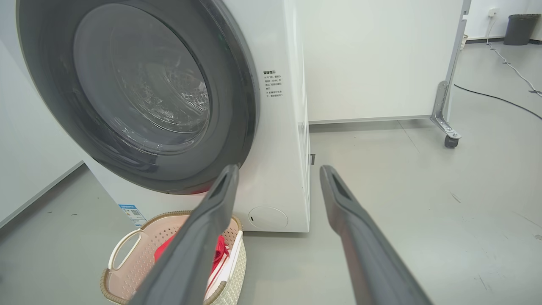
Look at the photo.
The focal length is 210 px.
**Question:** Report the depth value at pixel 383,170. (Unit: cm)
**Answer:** 78.9 cm

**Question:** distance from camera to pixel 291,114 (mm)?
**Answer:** 383 mm

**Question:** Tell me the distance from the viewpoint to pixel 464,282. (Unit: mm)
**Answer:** 431 mm

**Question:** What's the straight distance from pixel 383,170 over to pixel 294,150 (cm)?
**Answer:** 52.7 cm

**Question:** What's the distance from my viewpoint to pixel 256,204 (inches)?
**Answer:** 21.4 in

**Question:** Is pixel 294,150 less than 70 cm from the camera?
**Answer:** yep

